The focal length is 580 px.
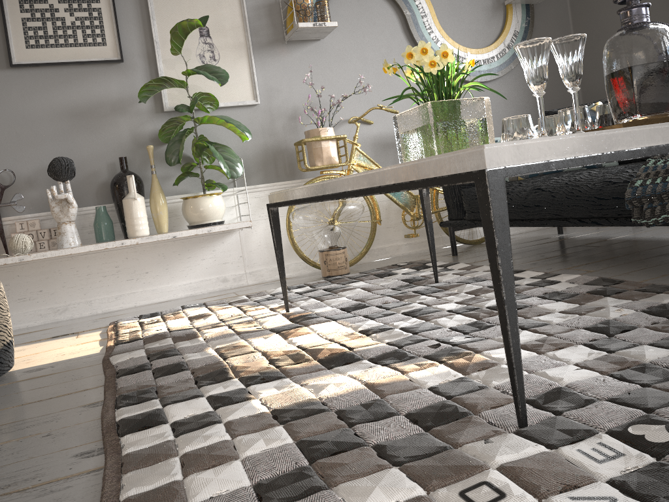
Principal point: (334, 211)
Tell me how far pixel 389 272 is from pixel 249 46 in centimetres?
167

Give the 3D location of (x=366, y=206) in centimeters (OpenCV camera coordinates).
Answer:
(22, -4, 385)

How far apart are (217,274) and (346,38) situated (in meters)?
1.75

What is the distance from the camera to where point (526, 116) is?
56.3 inches

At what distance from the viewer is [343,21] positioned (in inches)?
151

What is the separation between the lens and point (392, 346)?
1.60 meters

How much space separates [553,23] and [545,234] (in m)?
1.71

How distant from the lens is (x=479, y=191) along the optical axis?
0.98 meters

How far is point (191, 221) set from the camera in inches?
127

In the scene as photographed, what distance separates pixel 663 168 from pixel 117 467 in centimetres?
200

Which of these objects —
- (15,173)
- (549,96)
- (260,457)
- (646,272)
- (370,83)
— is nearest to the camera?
(260,457)

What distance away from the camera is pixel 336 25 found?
3522 mm

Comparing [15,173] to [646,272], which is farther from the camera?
[15,173]

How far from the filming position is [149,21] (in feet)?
11.1

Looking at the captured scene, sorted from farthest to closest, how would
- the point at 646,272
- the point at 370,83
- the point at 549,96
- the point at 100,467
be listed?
1. the point at 549,96
2. the point at 370,83
3. the point at 646,272
4. the point at 100,467

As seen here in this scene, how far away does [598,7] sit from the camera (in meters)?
4.27

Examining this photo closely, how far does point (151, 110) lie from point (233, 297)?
3.94 ft

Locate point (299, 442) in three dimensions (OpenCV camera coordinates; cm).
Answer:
(-6, 42, 104)

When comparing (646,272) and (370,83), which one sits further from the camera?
(370,83)

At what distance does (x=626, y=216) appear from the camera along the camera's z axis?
226 cm

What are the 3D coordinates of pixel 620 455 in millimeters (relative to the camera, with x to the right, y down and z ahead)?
(419, 358, 846)

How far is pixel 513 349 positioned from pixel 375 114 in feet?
10.0

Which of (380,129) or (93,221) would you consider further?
(380,129)
